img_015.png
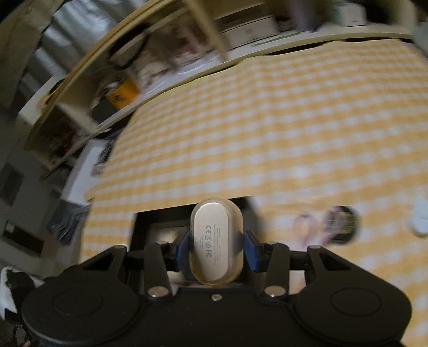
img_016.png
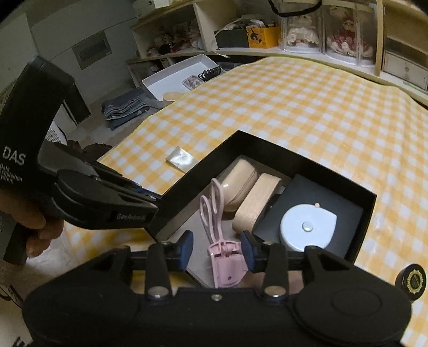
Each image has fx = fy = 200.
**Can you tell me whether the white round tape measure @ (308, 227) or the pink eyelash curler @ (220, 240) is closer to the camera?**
the white round tape measure

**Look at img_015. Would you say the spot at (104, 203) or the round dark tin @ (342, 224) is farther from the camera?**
the spot at (104, 203)

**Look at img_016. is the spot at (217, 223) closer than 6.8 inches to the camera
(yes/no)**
no

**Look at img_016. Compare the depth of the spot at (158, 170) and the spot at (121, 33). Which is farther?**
the spot at (121, 33)

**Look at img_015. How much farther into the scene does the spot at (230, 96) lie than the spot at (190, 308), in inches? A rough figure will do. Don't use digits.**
sixteen inches

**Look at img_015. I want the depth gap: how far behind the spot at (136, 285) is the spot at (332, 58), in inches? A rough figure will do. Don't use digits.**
four inches

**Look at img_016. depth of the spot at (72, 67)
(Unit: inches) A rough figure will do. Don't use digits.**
fifty-three inches

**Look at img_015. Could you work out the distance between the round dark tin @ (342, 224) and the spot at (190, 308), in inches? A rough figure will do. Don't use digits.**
nine inches

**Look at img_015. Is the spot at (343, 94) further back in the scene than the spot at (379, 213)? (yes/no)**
yes

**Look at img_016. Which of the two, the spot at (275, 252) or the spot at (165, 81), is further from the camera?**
the spot at (165, 81)

